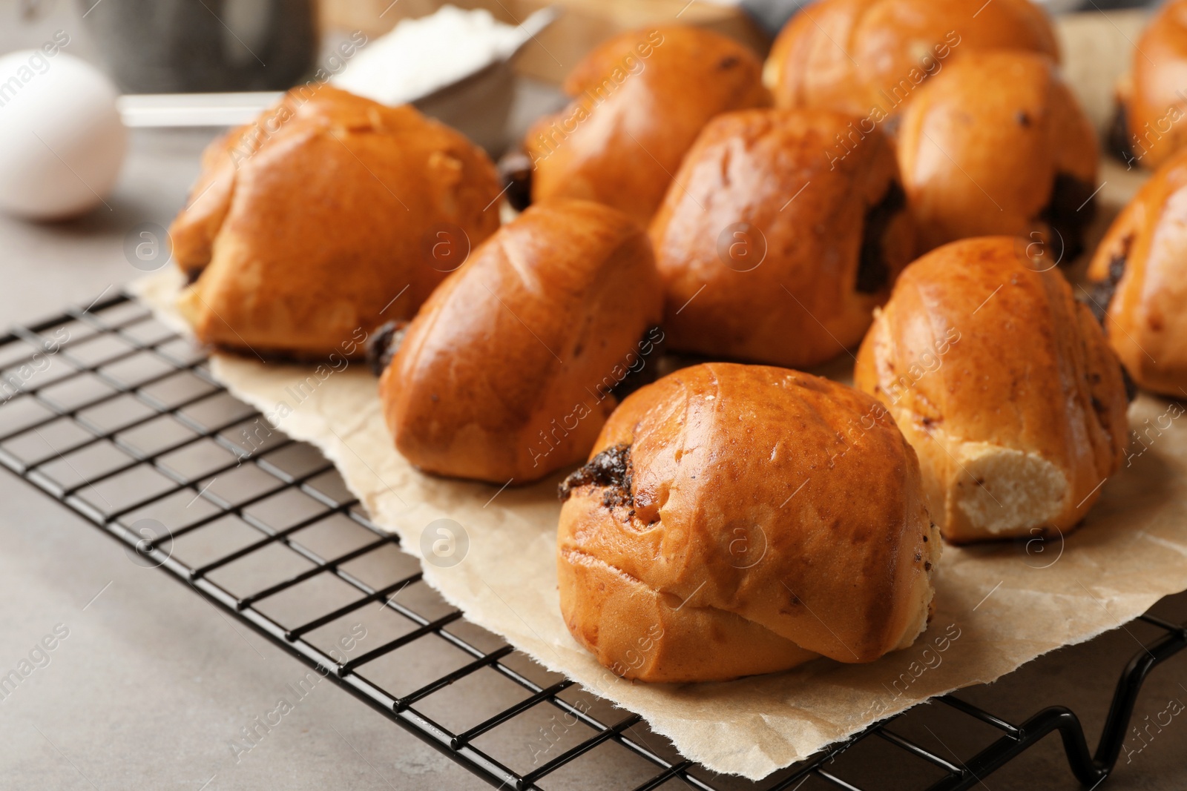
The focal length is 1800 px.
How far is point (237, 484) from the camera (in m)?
0.50
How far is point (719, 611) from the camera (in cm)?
39.1
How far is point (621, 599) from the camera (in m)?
0.40
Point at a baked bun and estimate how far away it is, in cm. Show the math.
Position in the image: (745, 530)
Edges: (557, 548), (924, 509)
Apparent span = √((924 − 557)² + (548 − 509)²) = 369 px
Physical span ≈ 8.0 cm
Distance from the camera = focal length × physical span / apparent span = 1800 × 8.0 / 369 = 39.0 cm
